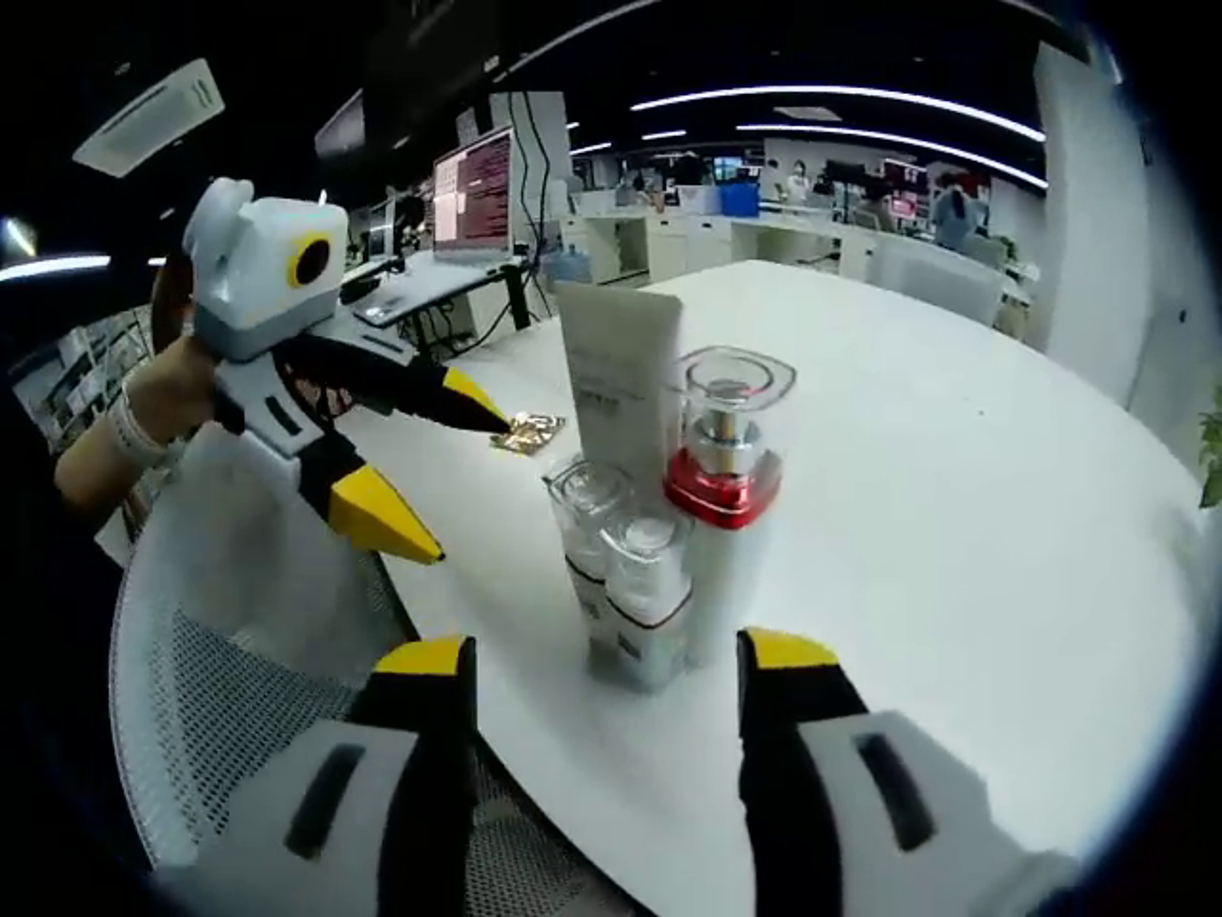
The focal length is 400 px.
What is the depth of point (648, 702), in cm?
18.6
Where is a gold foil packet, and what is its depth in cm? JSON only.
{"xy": [531, 430], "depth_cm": 41.1}
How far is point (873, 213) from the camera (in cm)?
263.6
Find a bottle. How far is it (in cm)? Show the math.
Pixel: (722, 472)
Endpoints: (669, 500), (768, 513)
Apparent span = sqrt((768 - 669)**2 + (513 - 500)**2) = 100 px
True span ~ 3.5 cm
Distance = focal length * true span / apparent span = 400 * 3.5 / 100 = 14.0 cm
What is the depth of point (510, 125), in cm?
45.4
